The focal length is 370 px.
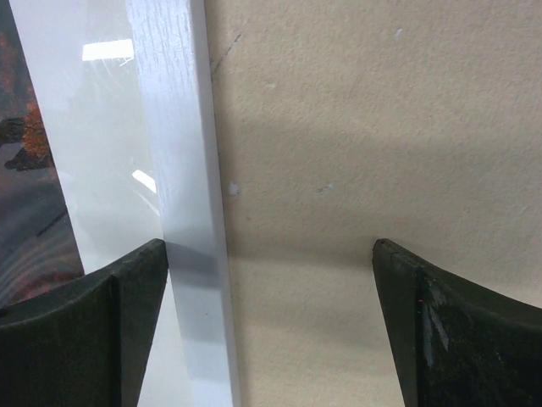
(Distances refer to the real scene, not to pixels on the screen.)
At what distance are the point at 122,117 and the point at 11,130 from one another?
51 mm

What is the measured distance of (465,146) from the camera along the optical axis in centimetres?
13.4

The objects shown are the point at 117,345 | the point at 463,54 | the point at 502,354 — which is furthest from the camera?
the point at 463,54

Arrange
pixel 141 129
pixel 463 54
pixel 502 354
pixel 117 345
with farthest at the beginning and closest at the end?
pixel 141 129, pixel 463 54, pixel 117 345, pixel 502 354

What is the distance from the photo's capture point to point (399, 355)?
4.70 inches

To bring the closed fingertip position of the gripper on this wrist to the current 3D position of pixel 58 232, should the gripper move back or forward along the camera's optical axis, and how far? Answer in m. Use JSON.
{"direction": "forward", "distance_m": 0.020}

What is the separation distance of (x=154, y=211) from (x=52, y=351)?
0.091 m

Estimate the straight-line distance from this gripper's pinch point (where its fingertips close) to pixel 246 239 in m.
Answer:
0.015

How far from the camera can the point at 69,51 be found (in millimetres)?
136

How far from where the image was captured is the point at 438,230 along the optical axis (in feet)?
0.483

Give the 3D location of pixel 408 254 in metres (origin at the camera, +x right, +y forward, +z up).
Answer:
(0.046, 0.122, -0.017)

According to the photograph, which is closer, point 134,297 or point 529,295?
point 134,297

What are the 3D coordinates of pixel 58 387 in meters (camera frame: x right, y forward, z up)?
(-0.043, 0.074, -0.037)

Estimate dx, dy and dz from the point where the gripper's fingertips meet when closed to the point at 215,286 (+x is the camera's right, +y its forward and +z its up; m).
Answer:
(-0.024, 0.010, -0.018)

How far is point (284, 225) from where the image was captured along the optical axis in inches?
6.06

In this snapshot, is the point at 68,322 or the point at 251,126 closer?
the point at 68,322

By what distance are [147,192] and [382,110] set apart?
0.099 metres

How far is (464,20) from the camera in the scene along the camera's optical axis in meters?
0.119

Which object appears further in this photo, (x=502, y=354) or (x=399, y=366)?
(x=399, y=366)

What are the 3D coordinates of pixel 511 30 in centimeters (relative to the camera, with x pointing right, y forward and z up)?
(7.8, 11.8, 5.6)

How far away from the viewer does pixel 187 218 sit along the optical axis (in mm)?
149

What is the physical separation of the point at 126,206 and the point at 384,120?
0.111 metres

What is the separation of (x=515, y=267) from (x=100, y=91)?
0.180m

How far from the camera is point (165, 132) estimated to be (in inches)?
5.37

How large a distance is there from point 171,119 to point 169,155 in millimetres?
13

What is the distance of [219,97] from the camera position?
137 mm

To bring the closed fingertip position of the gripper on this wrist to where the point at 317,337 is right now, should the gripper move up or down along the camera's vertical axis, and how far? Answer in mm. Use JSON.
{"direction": "down", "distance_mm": 46}
